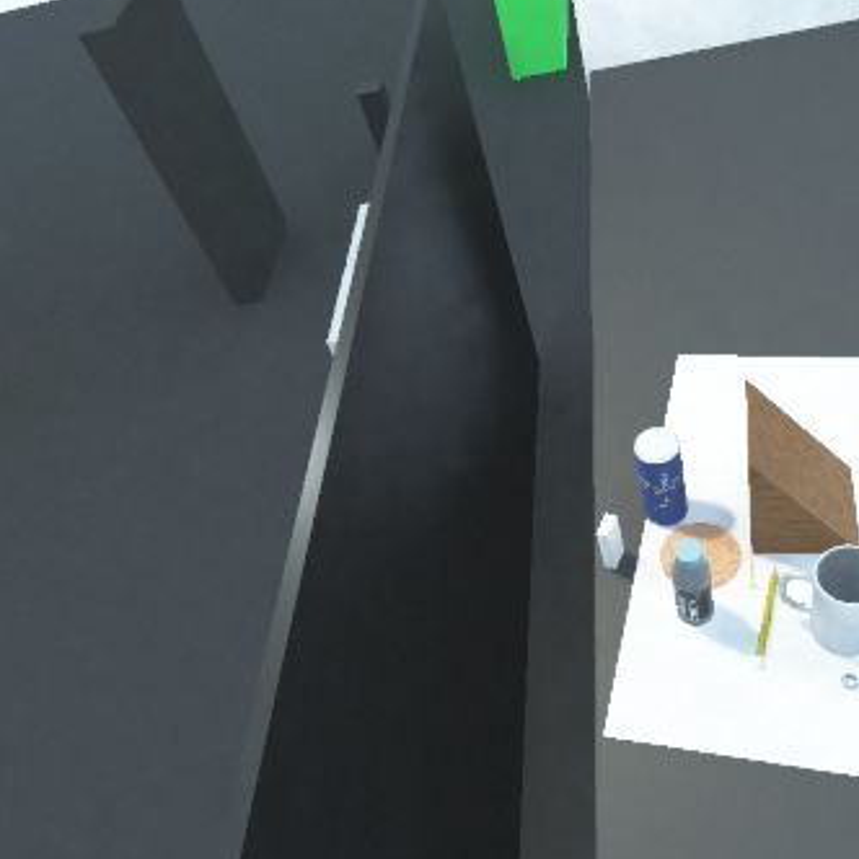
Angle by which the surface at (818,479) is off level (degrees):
54
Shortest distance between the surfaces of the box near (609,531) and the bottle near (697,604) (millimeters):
90
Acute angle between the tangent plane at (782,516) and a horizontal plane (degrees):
90
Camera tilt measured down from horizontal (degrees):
45
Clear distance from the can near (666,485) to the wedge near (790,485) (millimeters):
74
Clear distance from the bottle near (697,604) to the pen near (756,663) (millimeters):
54
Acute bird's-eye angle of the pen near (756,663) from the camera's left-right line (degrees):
69
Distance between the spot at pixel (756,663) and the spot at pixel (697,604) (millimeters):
89
